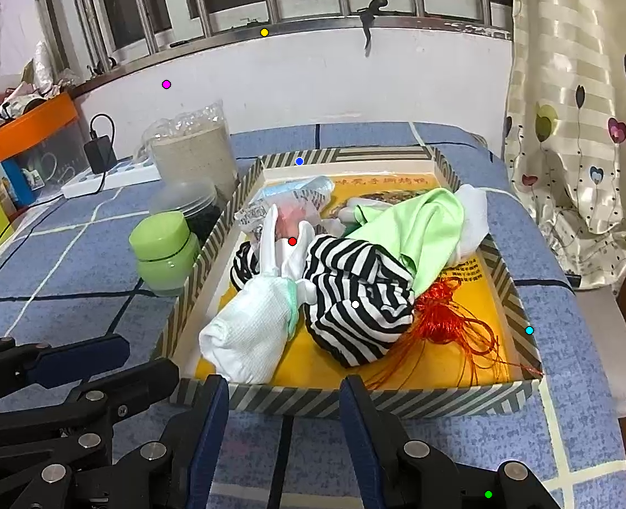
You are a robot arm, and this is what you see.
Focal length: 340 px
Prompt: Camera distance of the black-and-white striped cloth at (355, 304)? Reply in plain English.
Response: Estimated at 0.194 m.

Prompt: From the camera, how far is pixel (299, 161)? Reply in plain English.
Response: Maybe 0.427 m.

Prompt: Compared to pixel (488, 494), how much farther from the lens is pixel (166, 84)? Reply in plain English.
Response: By about 0.589 m.

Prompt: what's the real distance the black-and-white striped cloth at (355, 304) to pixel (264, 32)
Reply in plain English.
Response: Approximately 0.620 m.

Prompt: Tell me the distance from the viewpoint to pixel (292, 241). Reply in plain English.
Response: Roughly 0.235 m from the viewpoint.

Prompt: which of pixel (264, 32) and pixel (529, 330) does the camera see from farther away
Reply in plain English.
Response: Pixel (264, 32) is further.

